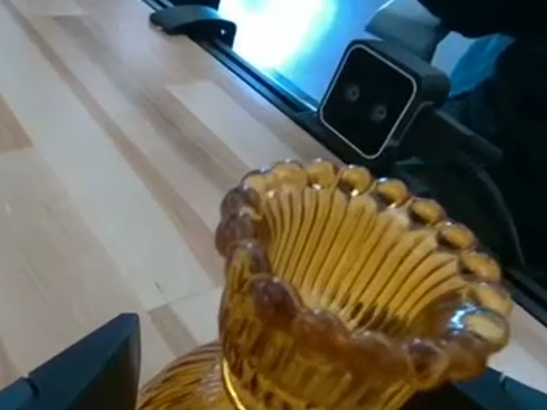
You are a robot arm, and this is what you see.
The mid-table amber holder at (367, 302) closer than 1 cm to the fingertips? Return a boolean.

false

